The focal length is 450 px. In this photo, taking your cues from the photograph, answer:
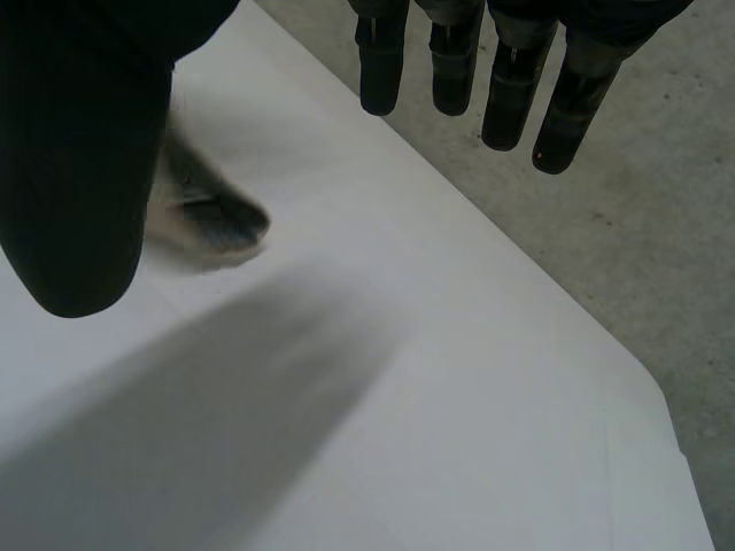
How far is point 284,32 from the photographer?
0.721 m

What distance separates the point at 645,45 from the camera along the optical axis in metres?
0.545

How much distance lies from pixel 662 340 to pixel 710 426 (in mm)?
147

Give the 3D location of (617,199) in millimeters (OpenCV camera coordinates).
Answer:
(344, -99, 610)

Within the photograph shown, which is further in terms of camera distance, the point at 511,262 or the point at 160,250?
the point at 511,262

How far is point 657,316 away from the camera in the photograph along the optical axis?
24.92 inches

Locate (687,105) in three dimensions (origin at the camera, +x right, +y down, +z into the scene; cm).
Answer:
(39.5, -20.4, 54.7)

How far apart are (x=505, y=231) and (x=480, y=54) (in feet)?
0.831

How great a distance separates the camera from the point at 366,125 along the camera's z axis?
0.630m

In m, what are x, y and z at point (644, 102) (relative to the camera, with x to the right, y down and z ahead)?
(0.354, -0.213, 0.563)

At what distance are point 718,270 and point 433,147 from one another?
1.369 feet

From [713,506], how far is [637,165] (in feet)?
1.751

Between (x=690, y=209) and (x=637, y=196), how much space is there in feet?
0.206

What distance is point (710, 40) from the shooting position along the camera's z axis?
52.0cm

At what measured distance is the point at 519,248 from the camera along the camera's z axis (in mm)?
680

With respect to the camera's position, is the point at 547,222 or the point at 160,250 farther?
the point at 547,222

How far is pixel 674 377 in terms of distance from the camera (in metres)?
0.648

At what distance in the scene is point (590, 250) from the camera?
0.644m

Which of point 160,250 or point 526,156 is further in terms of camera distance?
point 526,156

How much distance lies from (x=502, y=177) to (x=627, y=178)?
16.2cm

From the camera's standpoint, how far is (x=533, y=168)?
2.105ft
